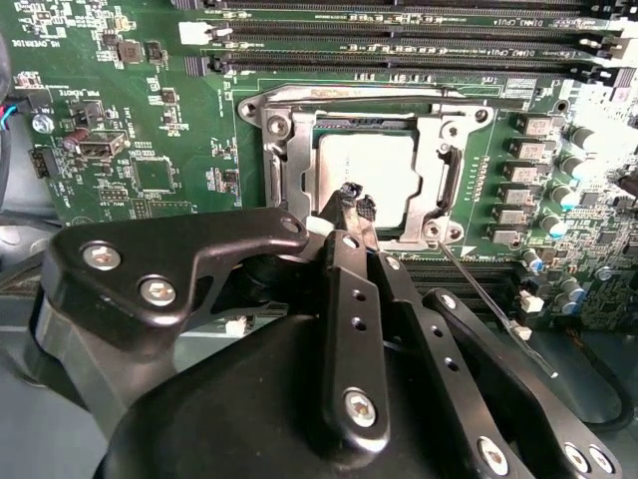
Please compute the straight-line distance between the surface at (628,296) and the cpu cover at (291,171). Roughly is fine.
0.19 m

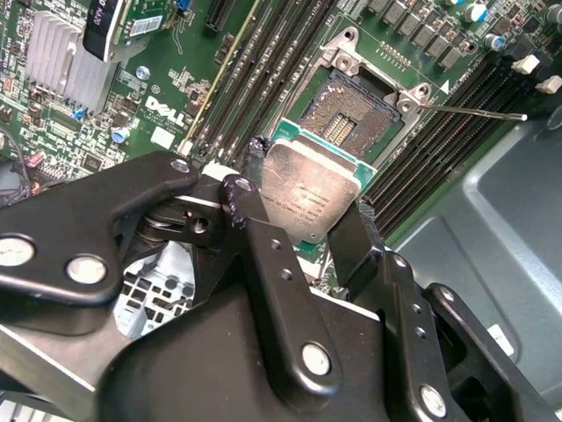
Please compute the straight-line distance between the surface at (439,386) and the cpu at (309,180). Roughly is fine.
0.08 m

